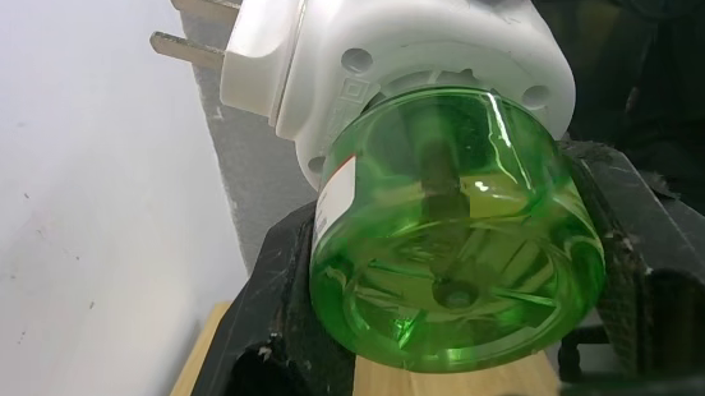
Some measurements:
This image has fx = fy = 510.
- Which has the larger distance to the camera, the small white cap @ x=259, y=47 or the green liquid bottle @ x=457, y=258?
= small white cap
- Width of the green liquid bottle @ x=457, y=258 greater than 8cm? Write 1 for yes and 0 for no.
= 0
